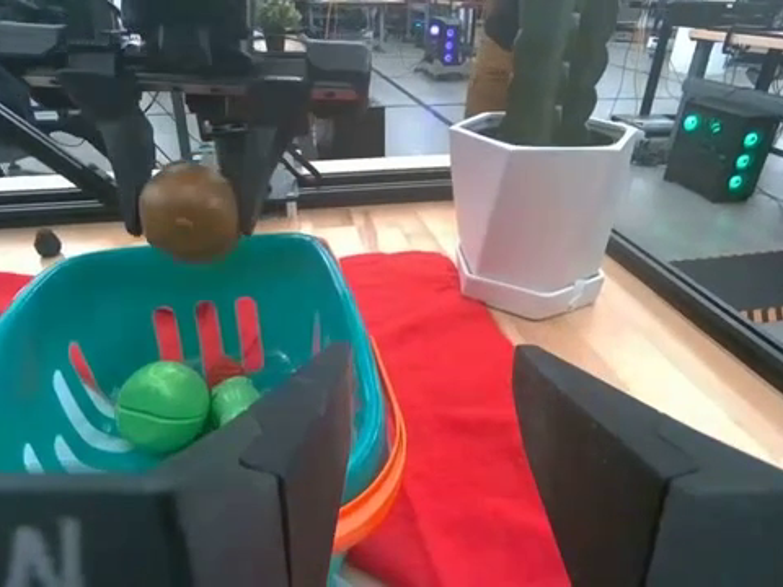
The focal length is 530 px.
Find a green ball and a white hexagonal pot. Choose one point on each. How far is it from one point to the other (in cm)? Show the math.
Green ball: pixel (162, 398), depth ≈ 28.7 cm
White hexagonal pot: pixel (539, 194), depth ≈ 38.2 cm
Difference in the image plane ≈ 26.6 cm
Depth difference = 38.2 - 28.7 = 9.5 cm
Total distance = √(difference in the image plane² + depth difference²) = √(26.6² + 9.5²) = 28.2 cm
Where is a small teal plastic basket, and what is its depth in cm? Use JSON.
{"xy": [28, 423], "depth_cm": 24.7}
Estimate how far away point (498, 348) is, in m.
0.395
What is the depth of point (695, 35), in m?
3.341
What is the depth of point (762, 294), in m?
2.245
